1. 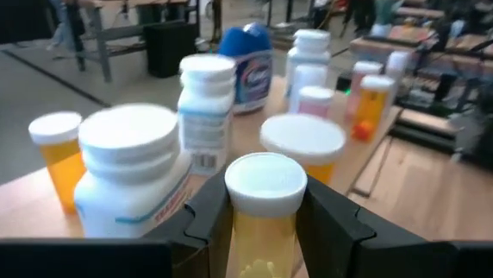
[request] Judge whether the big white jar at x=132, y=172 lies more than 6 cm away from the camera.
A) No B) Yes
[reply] B
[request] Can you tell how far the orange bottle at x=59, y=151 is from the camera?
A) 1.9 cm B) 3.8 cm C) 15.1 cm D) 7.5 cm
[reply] C
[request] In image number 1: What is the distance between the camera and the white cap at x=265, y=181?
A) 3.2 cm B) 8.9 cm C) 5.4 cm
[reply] B
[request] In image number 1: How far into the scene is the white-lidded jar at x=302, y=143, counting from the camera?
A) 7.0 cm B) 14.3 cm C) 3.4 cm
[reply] B
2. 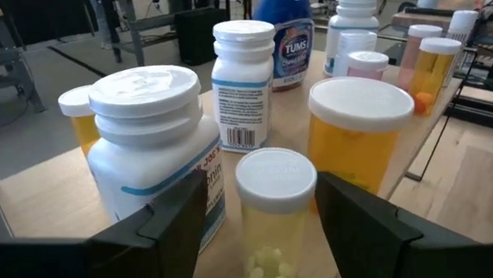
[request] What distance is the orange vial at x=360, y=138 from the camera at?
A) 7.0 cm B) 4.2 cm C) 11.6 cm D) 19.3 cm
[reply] C
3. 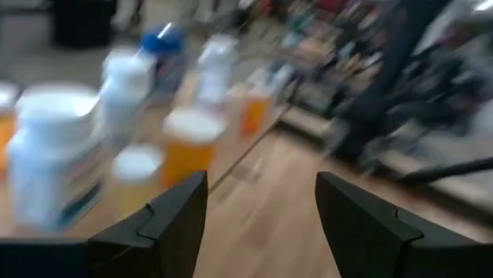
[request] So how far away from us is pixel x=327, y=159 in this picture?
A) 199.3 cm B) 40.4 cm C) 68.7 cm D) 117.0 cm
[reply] C
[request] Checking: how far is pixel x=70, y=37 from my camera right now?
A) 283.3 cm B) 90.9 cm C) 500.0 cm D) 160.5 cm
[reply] A
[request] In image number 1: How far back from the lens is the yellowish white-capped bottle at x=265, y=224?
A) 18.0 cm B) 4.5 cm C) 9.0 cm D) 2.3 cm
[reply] C
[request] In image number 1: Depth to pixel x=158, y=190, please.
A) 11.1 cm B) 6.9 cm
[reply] A
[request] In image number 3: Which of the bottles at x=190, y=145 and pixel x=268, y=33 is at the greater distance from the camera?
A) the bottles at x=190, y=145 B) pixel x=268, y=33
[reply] B
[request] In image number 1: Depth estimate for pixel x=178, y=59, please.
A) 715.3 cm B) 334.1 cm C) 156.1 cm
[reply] B
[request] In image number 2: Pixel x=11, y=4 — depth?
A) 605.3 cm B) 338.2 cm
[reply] B
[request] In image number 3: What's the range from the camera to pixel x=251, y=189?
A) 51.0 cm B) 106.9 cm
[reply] A
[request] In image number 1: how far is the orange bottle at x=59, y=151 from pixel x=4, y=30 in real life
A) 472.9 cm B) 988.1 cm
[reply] A
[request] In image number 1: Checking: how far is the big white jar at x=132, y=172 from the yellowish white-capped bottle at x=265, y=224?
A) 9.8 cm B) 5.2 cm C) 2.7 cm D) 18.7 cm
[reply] B
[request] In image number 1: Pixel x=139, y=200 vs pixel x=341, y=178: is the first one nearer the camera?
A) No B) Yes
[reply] B
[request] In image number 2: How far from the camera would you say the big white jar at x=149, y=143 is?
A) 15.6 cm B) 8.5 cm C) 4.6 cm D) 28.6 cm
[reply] B
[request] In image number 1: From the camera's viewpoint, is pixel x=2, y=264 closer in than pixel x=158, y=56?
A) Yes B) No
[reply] A
